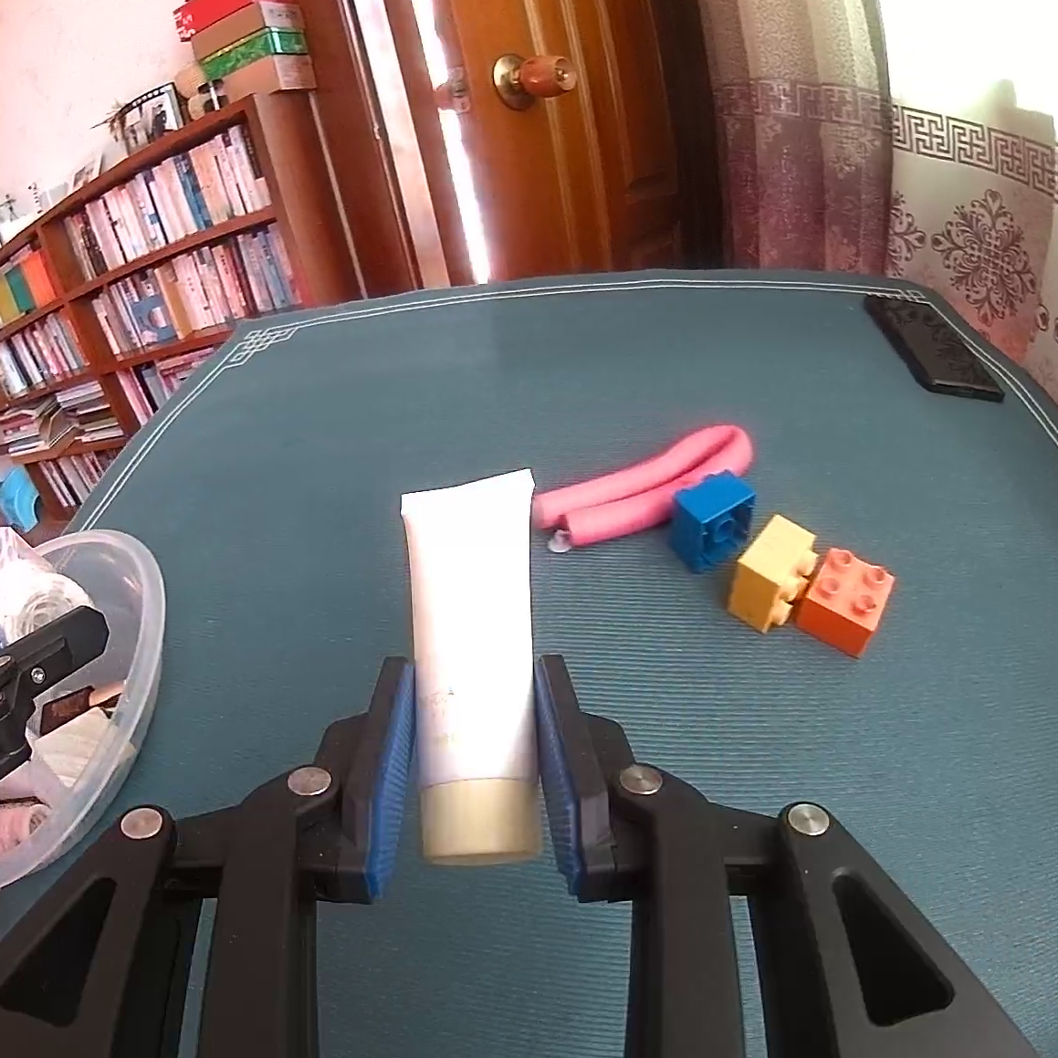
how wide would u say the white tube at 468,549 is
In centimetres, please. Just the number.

2.4

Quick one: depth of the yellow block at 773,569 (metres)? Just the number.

0.181

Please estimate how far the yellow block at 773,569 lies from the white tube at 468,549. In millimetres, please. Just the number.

123

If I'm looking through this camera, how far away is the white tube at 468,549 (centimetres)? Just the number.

12.7

